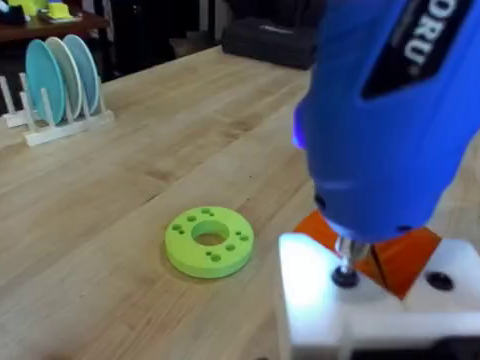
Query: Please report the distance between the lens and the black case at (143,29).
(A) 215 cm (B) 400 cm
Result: A
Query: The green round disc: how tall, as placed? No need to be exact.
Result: 2 cm
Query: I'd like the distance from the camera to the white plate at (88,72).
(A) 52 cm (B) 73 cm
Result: A
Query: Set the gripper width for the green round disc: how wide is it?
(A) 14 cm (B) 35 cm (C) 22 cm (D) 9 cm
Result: D
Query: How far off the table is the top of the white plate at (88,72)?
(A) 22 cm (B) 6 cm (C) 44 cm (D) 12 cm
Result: D
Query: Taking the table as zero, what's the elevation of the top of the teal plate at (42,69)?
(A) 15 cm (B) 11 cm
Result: B
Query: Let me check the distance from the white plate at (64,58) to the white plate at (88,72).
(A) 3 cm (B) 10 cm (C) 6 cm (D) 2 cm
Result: A
